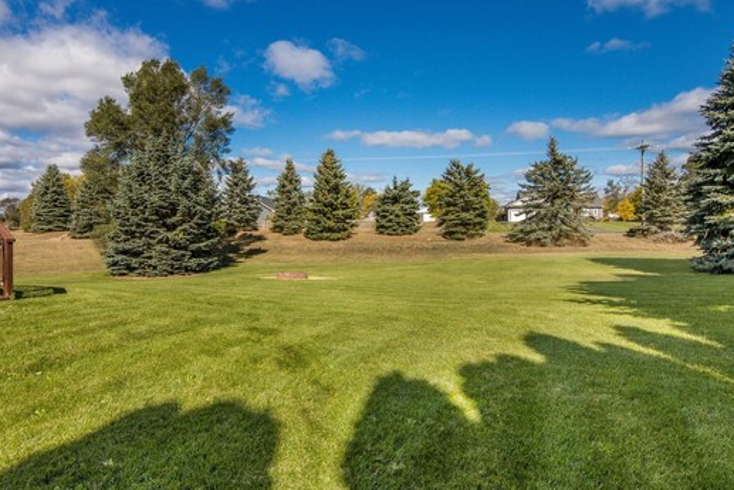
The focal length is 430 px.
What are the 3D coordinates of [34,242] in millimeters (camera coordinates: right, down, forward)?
(-30351, -251, 36913)

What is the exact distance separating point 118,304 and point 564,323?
8082 mm

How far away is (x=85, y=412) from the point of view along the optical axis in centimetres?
371

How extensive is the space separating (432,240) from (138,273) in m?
24.2

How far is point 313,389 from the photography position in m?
4.64

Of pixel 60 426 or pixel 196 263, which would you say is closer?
pixel 60 426

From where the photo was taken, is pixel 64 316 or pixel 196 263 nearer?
pixel 64 316

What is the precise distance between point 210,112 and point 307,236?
44.4ft

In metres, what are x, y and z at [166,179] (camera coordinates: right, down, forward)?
(-10.99, -3.58, 22.65)

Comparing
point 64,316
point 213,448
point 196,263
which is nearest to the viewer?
point 213,448

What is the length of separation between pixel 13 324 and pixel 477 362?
6.33 metres

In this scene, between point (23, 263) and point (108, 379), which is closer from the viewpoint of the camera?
point (108, 379)

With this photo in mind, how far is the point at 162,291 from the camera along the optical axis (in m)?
11.1

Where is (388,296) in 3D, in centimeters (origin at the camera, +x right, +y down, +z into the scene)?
(56, 144, 1231)

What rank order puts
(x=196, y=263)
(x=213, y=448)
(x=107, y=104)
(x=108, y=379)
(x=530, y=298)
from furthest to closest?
(x=107, y=104)
(x=196, y=263)
(x=530, y=298)
(x=108, y=379)
(x=213, y=448)

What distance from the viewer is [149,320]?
6552 millimetres

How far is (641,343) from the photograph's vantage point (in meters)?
6.81

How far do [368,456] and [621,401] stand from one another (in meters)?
2.69

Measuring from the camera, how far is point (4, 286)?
7129 mm

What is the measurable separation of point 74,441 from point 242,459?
1.37 metres

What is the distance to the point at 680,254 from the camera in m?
29.3

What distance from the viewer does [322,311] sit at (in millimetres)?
8634

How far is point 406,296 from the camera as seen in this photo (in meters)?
12.4
